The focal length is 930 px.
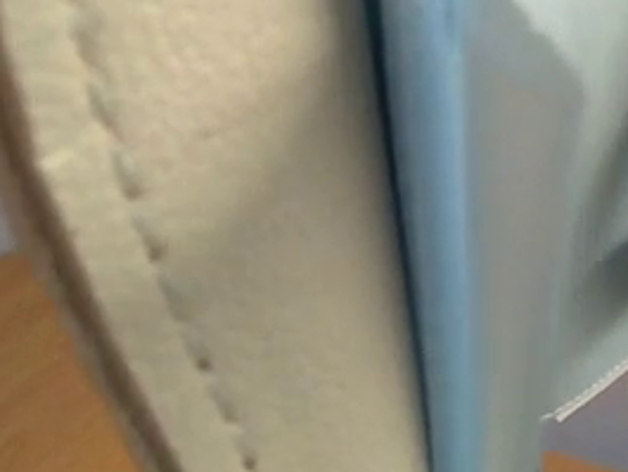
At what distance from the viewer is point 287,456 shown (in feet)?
0.202

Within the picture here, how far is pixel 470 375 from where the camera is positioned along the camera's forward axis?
0.230 ft

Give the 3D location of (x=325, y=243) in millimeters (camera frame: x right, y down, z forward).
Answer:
(1, 0, 64)

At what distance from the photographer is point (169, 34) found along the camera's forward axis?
54 mm

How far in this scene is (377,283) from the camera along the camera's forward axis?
0.221 ft

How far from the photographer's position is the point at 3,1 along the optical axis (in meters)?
0.048

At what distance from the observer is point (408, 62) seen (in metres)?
0.066

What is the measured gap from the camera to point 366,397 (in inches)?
2.60

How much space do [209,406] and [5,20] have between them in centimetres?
2.5

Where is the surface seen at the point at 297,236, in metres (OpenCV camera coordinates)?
(-0.001, 0.000, 0.062)

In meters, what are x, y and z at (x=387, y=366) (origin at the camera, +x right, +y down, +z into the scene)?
(0.005, 0.009, 0.068)

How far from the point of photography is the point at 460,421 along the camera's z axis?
7.0 cm

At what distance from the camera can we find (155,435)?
2.21 inches
